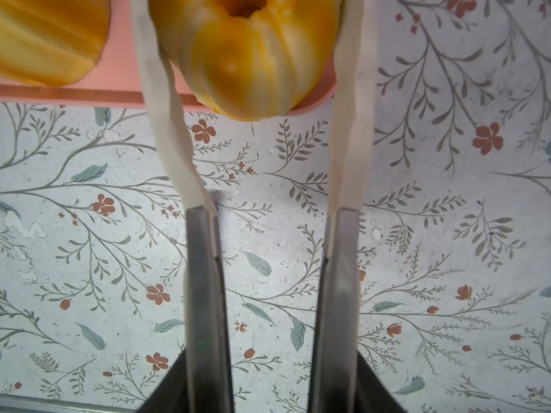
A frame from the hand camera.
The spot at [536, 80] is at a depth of 137 mm.
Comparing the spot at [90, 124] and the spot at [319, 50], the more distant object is the spot at [90, 124].
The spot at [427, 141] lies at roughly 147 mm from the camera.
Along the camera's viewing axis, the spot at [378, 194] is 157 mm out.
